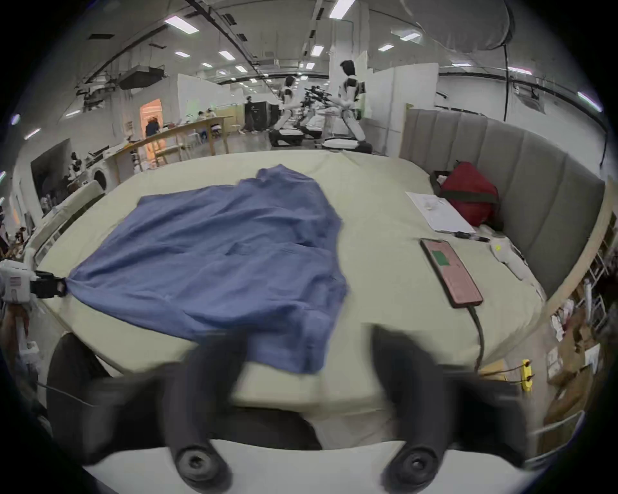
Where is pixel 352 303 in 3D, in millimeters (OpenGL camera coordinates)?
(56, -72, -224)

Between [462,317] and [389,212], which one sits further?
[389,212]

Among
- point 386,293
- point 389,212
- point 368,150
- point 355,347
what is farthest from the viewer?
point 368,150

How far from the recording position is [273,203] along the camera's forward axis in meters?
0.398

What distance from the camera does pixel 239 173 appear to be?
62.8 cm

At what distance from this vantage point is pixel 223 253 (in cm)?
27.4

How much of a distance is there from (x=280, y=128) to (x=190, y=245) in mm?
3845

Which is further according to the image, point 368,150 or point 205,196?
point 368,150

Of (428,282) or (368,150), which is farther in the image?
(368,150)

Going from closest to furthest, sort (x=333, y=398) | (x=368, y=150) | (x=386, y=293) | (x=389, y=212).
(x=333, y=398) → (x=386, y=293) → (x=389, y=212) → (x=368, y=150)

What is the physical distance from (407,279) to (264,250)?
0.743 feet

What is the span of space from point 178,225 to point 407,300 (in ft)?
1.472

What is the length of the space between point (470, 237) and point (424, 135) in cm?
66.6

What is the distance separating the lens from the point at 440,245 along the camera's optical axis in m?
0.307

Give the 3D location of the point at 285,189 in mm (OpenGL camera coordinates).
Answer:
(-56, 139, -419)

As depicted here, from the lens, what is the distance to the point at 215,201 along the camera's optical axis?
421 mm

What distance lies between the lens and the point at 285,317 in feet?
0.605

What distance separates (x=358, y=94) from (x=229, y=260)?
102.08 inches

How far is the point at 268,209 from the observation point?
1.155 feet

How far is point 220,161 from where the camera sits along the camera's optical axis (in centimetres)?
82.2

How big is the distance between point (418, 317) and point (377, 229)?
0.196 meters

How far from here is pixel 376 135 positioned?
294.3cm

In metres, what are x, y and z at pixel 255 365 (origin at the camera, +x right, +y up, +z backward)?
(-0.055, -0.122, -0.159)
